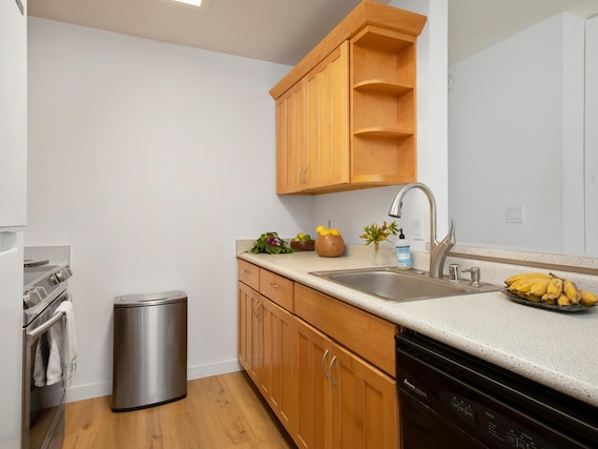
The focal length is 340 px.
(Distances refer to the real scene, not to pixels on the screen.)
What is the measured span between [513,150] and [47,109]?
10.2 ft

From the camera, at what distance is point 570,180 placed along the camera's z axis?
210 cm

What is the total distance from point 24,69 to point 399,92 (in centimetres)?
164

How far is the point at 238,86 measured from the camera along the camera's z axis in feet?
8.83

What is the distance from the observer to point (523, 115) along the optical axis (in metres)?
2.34

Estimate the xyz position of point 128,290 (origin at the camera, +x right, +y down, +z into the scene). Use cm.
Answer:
(-118, 46, 235)

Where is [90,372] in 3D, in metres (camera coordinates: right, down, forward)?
(-1.38, 0.98, 2.25)

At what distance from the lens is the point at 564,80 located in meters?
2.14

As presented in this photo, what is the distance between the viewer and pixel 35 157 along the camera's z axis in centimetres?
216

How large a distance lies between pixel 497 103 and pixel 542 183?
0.69m

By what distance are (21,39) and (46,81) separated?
1.43m

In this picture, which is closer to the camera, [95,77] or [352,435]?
[352,435]

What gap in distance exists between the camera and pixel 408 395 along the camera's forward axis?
90cm

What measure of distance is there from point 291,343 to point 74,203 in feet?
5.65

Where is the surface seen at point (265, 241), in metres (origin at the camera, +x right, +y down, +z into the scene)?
(-0.25, 0.13, 2.56)

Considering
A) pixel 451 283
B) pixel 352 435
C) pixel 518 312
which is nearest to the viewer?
pixel 518 312

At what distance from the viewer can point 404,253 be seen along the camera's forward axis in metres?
1.72

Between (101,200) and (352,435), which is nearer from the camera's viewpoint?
(352,435)

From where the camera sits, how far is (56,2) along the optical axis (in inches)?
79.4

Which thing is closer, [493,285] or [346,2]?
[493,285]

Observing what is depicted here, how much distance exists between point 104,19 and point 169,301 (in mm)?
1858

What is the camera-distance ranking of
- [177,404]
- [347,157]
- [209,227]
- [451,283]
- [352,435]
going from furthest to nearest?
1. [209,227]
2. [177,404]
3. [347,157]
4. [451,283]
5. [352,435]

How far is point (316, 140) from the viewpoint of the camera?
212cm
